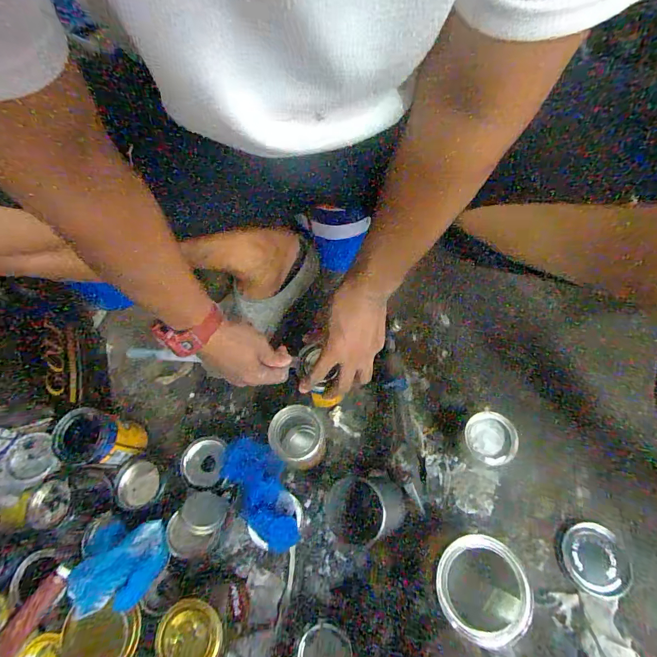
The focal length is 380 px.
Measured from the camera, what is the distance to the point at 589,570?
21.02 inches

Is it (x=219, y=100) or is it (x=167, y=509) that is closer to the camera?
(x=219, y=100)

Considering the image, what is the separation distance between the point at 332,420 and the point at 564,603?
1.315 feet

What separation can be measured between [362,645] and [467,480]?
0.873ft

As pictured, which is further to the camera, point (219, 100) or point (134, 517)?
point (134, 517)

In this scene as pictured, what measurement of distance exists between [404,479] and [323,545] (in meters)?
0.155

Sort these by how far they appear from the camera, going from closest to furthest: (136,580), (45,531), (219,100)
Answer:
(219,100)
(136,580)
(45,531)

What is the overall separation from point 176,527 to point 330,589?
23.2cm

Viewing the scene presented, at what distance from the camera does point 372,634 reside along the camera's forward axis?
51.1cm

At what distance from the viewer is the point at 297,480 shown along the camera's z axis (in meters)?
0.588

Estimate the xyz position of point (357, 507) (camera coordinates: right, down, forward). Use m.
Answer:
(0.044, 0.275, 0.584)

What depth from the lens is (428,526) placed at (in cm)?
56.6

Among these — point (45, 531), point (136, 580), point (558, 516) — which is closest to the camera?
point (136, 580)

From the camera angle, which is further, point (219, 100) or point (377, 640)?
point (377, 640)

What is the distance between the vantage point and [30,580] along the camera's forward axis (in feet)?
1.606

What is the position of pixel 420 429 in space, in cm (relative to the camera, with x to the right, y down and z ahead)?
(14.6, 16.1, 60.6)

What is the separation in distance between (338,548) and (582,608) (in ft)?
1.102

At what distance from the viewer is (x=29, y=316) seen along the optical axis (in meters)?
0.499

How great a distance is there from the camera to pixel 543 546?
563 mm

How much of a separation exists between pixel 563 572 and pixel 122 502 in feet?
2.060

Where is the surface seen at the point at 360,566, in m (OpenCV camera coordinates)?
(0.047, 0.346, 0.553)

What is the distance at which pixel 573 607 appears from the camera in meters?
0.516

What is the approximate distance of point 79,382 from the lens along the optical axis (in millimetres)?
551
